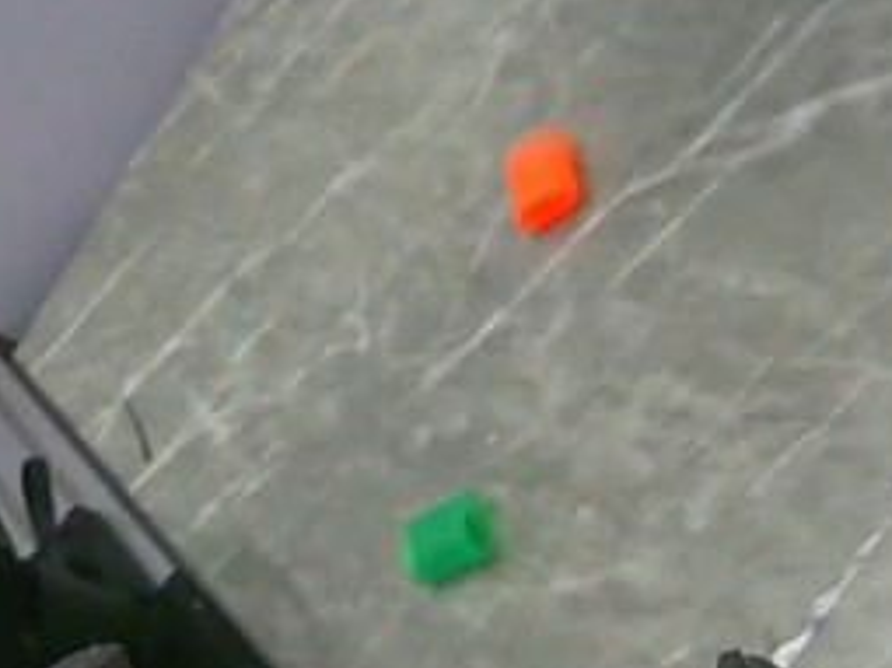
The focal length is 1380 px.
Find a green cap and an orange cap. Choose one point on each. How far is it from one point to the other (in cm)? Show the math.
Green cap: pixel (446, 536), depth: about 47.0 cm
Orange cap: pixel (540, 176), depth: about 50.3 cm
Difference in the image plane: about 13.6 cm
Depth difference = 50.3 - 47.0 = 3.3 cm
Distance = sqrt(difference in the image plane^2 + depth difference^2) = sqrt(13.6^2 + 3.3^2) = 14.0 cm
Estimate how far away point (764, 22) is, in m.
0.475
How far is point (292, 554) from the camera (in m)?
0.540
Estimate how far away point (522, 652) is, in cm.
44.7
